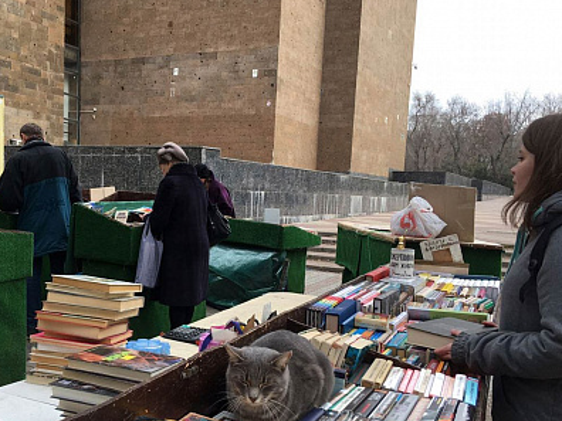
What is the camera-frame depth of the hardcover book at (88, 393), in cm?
202.5
